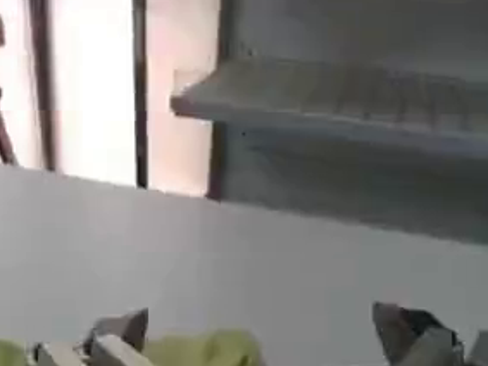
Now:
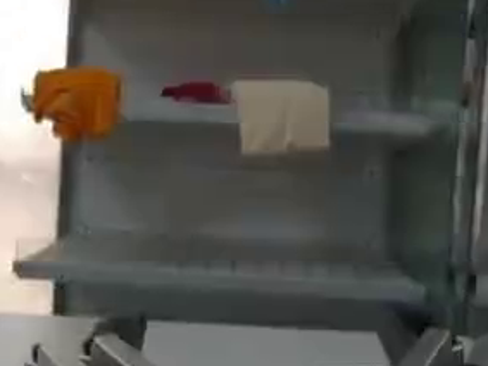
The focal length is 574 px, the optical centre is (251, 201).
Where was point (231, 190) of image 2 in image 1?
[432, 14]
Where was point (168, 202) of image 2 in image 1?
[348, 27]
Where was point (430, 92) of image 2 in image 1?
out of view
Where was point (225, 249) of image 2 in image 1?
[418, 92]
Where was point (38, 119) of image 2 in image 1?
out of view
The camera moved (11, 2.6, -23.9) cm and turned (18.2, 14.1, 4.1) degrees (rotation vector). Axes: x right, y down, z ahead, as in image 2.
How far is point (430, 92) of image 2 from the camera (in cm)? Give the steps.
Same point in image 1: out of view, so can't triangulate
Estimated depth ≈ 129.8 cm
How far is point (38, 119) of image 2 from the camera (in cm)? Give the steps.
Same point in image 1: out of view, so can't triangulate
Estimated depth ≈ 122.8 cm
